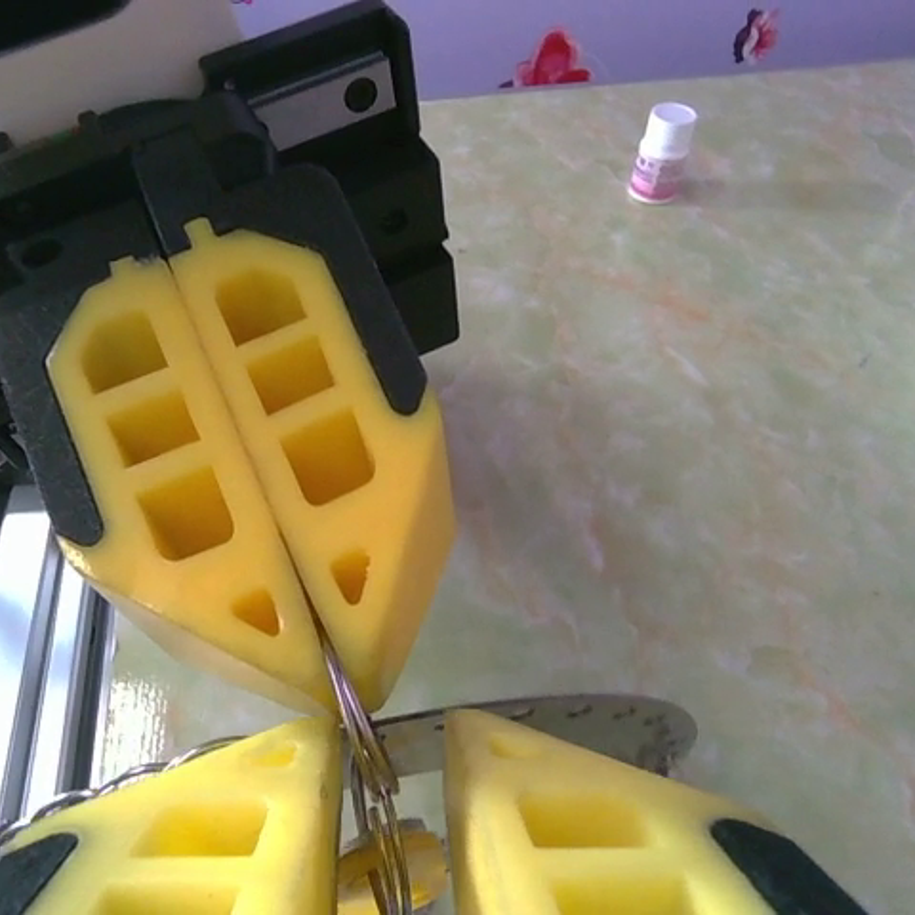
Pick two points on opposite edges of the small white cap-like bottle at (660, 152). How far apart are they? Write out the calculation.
Physical span ≈ 2.8 cm
Endpoints: (638, 146), (684, 159)
Span in pixels = √((684 − 638)² + (159 − 146)²) = 48 px
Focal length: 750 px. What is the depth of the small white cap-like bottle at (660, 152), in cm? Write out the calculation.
Distance = focal length × physical span / span in pixels = 750 × 2.8 / 48 = 43.8 cm
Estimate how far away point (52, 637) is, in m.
0.284
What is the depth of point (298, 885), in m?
0.058
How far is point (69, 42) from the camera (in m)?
0.105
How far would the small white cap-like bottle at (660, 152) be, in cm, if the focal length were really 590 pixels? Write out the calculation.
Distance = focal length × physical span / span in pixels = 590 × 2.8 / 48 = 34.4 cm
